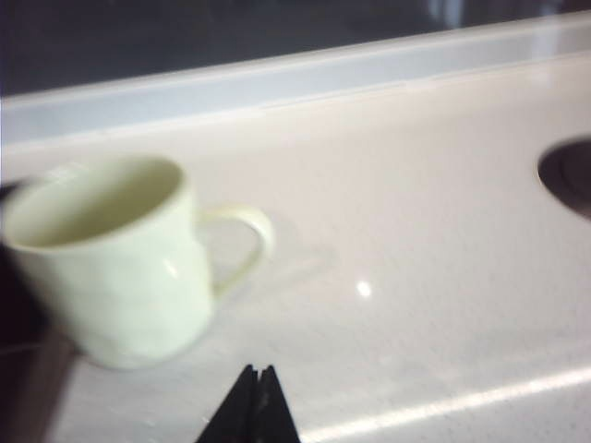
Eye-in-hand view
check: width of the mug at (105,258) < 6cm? nope
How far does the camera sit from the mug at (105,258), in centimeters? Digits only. 18.7
